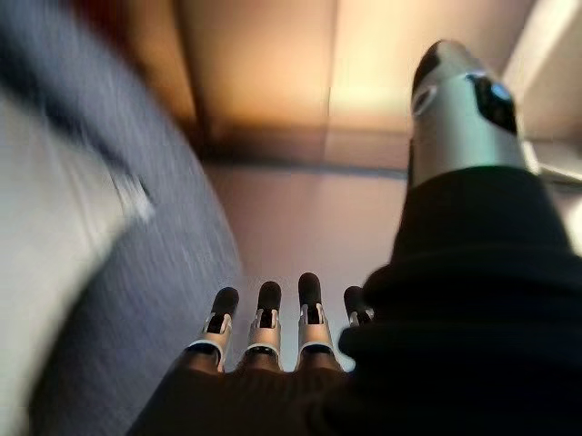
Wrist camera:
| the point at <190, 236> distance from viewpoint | 47.8 centimeters |
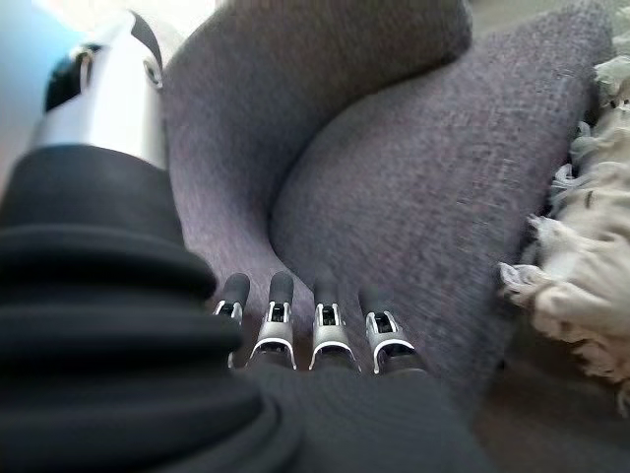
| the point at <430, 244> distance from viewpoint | 41.6 centimeters |
